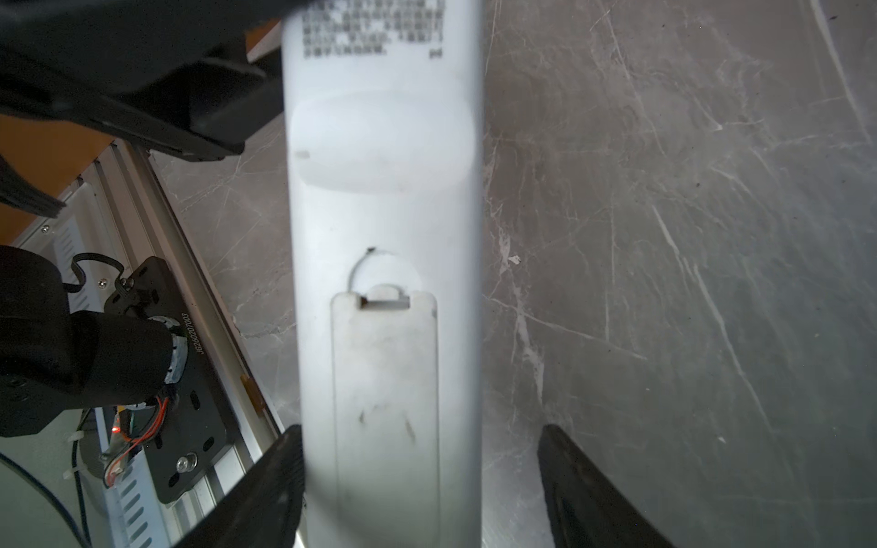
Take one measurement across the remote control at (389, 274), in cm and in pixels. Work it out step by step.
True span ≈ 4.5 cm
Opposite edges: (293, 274), (479, 274)
Span in pixels = 479 - 293 = 186 px
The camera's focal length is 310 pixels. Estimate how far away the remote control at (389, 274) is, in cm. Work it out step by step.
Distance from the camera = focal length * true span / span in pixels = 310 * 4.5 / 186 = 7.5 cm
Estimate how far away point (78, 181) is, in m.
0.395
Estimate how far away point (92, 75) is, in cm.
6.1
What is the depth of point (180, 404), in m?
0.244
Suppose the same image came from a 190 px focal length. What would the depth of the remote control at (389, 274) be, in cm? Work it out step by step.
Distance from the camera = focal length * true span / span in pixels = 190 * 4.5 / 186 = 4.6 cm
